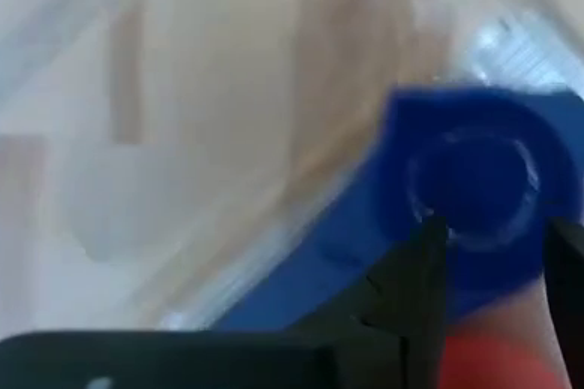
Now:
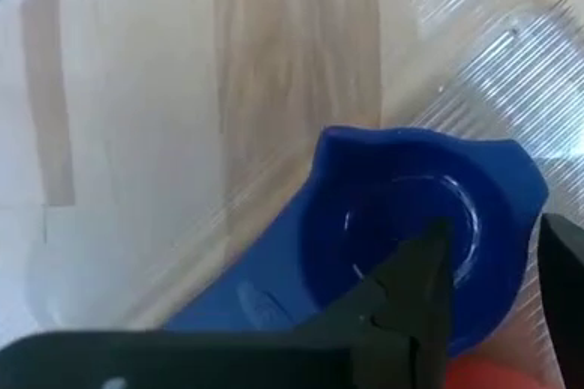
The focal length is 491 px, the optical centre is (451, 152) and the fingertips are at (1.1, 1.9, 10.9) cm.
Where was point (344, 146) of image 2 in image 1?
[413, 106]
